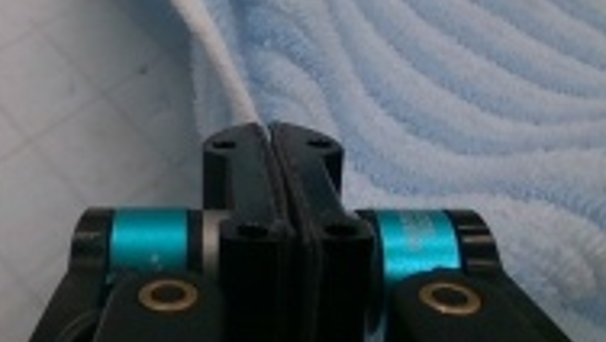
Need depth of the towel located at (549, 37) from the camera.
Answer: From the viewpoint of this photo, the towel located at (549, 37) is 19.4 centimeters away.
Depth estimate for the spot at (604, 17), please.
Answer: From the look of it, the spot at (604, 17) is 20.4 centimeters from the camera.
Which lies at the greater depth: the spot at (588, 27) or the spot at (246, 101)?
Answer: Of the spot at (588, 27) and the spot at (246, 101), the one with the larger depth is the spot at (588, 27).
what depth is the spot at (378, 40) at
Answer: The spot at (378, 40) has a depth from the camera of 17.9 centimeters.
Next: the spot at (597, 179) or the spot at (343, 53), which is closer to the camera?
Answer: In the comparison between the spot at (597, 179) and the spot at (343, 53), the closer to the camera is the spot at (597, 179).
